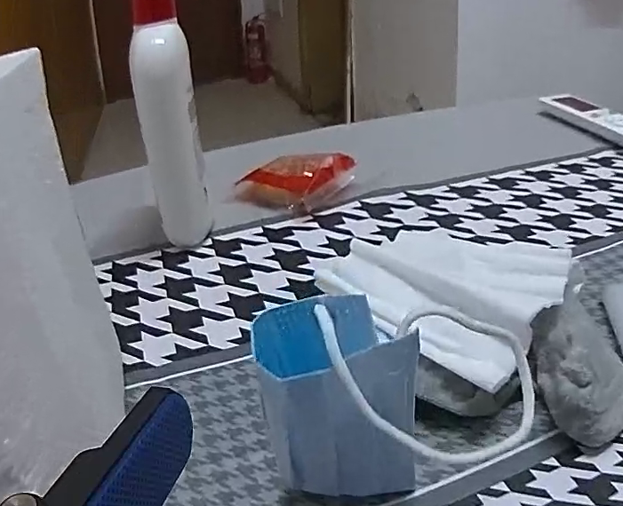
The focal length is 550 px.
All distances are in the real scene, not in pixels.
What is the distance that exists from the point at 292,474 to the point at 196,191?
0.715 feet

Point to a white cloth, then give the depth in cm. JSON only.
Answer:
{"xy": [459, 296], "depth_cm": 23.5}

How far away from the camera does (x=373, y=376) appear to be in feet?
0.46

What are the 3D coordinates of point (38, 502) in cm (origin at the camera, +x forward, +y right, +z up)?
(7.5, -4.6, -4.0)

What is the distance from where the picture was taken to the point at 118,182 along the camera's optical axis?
18.59 inches

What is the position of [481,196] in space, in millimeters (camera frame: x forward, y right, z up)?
(387, 124, 41)

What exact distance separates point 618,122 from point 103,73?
12.038 feet

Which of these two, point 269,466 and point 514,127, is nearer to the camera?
point 269,466

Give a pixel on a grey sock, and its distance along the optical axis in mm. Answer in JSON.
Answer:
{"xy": [579, 375], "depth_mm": 190}

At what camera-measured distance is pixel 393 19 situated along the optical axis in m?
1.64

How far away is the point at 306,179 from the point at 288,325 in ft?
0.83

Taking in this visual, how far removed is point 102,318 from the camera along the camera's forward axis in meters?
0.24

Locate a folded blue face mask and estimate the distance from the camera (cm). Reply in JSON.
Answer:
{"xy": [339, 401], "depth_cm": 14.1}

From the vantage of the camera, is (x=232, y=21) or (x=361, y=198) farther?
(x=232, y=21)

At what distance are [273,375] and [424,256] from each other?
17.1 centimetres

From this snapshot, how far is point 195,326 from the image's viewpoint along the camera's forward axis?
0.965 ft

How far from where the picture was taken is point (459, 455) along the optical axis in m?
0.20

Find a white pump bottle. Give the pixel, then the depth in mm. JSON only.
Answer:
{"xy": [166, 108], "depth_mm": 316}

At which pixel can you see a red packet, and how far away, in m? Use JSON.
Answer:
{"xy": [296, 177], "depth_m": 0.389}

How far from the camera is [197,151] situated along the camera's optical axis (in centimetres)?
34.8

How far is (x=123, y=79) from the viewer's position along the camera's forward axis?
3537mm

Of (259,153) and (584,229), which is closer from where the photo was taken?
(584,229)
